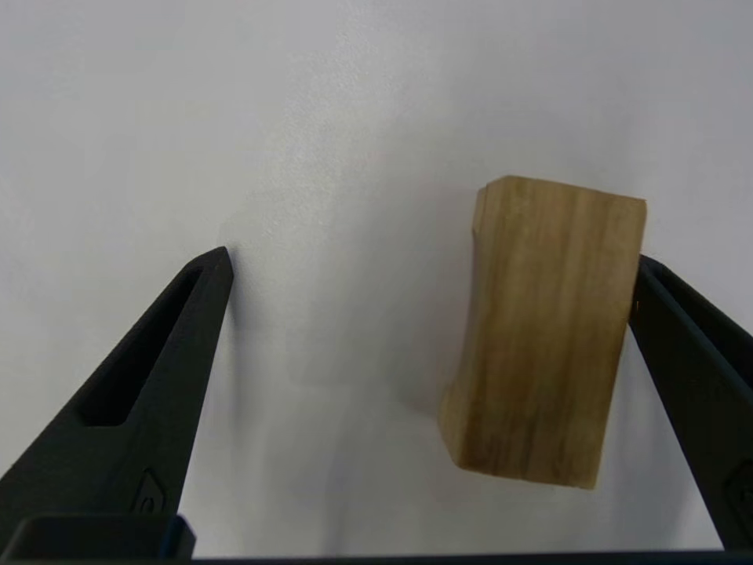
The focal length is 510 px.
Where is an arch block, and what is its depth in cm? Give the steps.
Pixel: (547, 329)
Edges: (515, 479), (567, 184)
Size in the image = sqrt((567 - 515)**2 + (479 - 184)**2) = 300 px
Real size ~ 5.8 cm
Distance = focal length * real size / size in the image = 510 * 5.8 / 300 = 9.9 cm
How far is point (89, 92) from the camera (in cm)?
11.0
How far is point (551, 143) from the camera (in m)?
0.118
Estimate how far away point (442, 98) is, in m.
0.115
